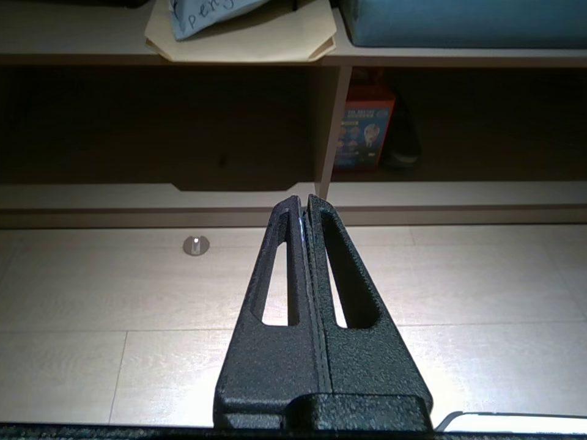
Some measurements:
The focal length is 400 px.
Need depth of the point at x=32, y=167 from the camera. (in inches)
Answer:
Roughly 35.5 inches from the viewpoint.
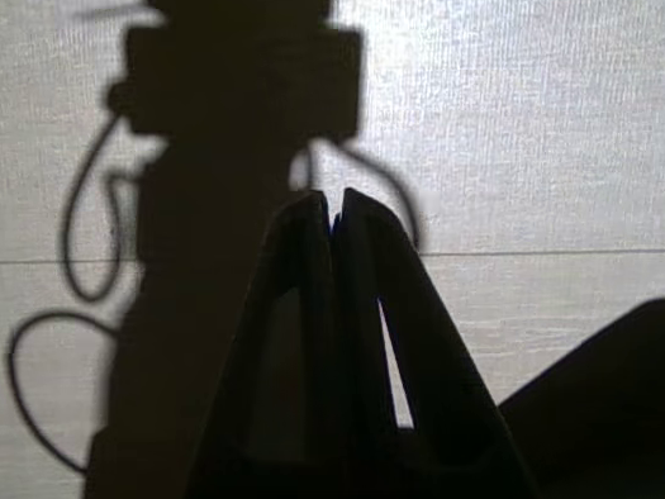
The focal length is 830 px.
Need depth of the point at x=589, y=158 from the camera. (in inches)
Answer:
Roughly 19.1 inches from the viewpoint.
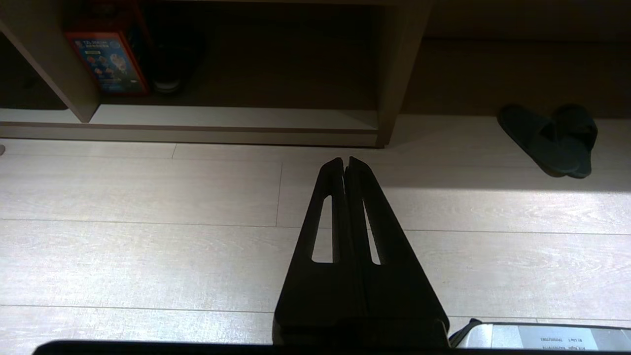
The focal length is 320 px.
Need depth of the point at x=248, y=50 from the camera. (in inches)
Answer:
Roughly 40.0 inches from the viewpoint.
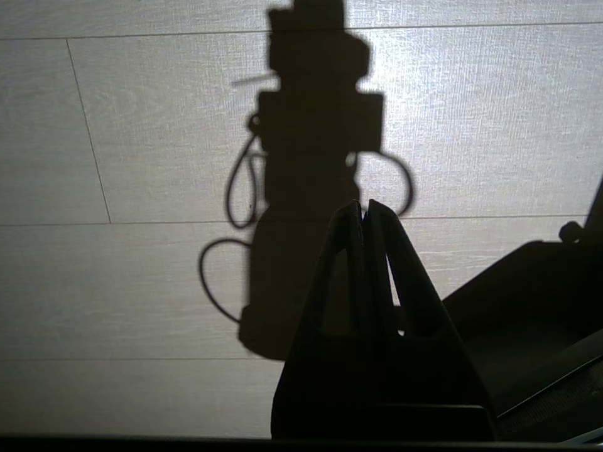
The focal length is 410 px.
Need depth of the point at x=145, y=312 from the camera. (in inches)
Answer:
Roughly 21.1 inches from the viewpoint.
